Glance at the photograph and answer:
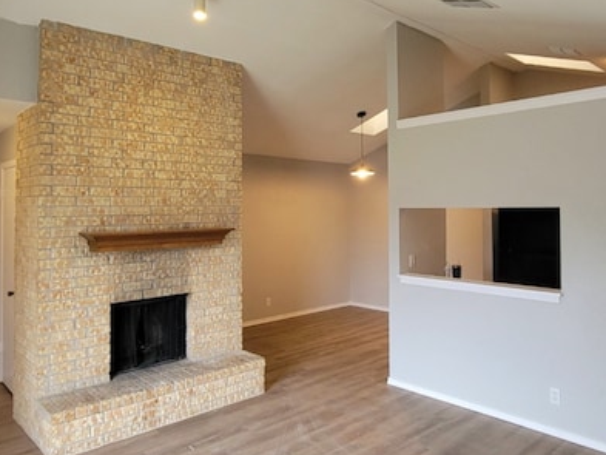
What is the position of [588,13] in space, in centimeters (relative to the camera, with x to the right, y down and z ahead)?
(181, -138, 338)

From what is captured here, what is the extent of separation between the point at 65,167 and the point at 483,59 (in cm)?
513

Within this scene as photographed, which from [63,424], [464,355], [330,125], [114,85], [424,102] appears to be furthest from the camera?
[330,125]

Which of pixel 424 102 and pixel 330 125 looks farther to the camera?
pixel 330 125

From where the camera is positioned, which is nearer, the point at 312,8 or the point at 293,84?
the point at 312,8

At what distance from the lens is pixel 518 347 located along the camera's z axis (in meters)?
4.09

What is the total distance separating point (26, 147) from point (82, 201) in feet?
2.05

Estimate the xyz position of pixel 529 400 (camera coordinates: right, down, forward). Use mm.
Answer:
(1748, 1360, 4038)

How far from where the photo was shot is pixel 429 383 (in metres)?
4.64

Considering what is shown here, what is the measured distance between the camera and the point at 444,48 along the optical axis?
5.59 m

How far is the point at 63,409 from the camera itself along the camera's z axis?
3122mm

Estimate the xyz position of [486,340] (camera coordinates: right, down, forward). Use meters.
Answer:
(1.51, 0.95, 4.28)

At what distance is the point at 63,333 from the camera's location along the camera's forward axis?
134 inches

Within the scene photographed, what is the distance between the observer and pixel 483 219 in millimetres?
7740

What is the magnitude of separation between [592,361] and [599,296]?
468 millimetres

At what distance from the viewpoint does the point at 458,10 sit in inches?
158

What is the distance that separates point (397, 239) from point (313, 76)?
6.57 feet

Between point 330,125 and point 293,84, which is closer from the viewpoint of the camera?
point 293,84

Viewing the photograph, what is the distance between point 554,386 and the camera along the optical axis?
12.9 ft

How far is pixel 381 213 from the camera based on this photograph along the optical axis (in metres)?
8.50

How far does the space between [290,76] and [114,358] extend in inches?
132

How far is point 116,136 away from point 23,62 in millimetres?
843

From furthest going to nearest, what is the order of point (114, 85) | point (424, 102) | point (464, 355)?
point (424, 102) > point (464, 355) > point (114, 85)
